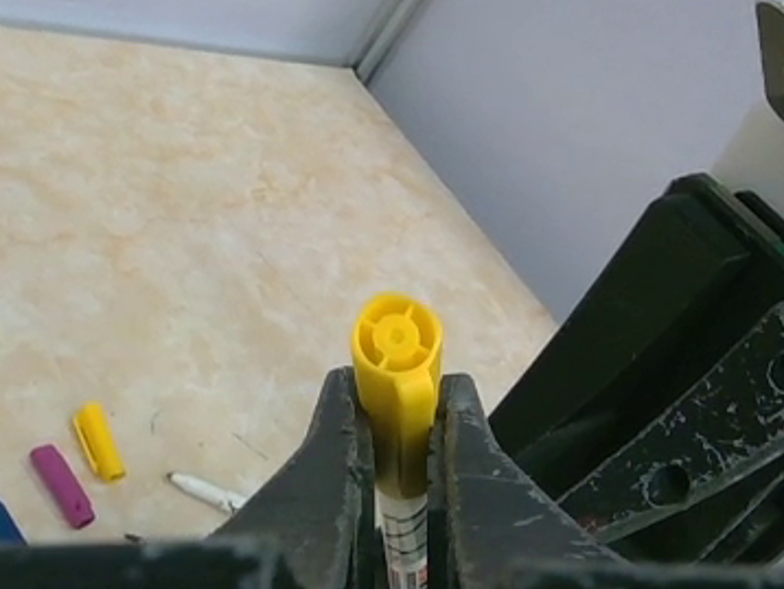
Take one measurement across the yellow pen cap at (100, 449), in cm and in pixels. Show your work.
True size ≈ 4.0 cm
Edges: (84, 405), (111, 479)
Apparent size = sqrt((111 - 84)^2 + (479 - 405)^2) = 79 px
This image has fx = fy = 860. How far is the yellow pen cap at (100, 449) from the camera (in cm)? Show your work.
Depth = focal length * true size / apparent size = 860 * 4.0 / 79 = 43.5 cm
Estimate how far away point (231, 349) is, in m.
0.522
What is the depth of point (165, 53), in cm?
71.5
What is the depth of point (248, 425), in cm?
48.7
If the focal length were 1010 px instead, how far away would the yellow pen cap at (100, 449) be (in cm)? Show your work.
Depth = focal length * true size / apparent size = 1010 * 4.0 / 79 = 51.1 cm
